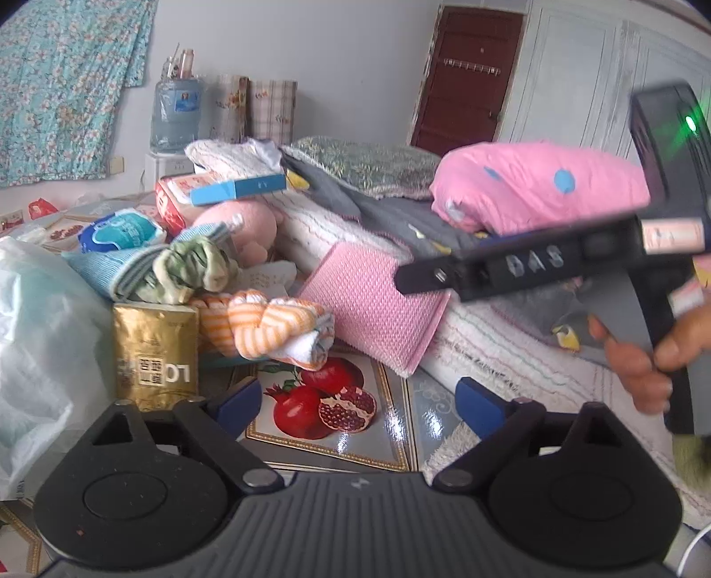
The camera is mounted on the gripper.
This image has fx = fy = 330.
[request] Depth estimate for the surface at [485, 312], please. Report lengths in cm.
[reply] I'd estimate 28 centimetres.
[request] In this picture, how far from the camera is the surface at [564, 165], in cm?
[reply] About 59 centimetres from the camera.
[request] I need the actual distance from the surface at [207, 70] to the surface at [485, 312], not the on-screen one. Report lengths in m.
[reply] Best guess: 1.94 metres.
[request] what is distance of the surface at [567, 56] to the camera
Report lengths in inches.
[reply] Roughly 60 inches.
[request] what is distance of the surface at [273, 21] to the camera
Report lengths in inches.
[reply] Estimated at 55 inches.
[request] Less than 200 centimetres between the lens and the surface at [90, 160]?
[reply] Yes
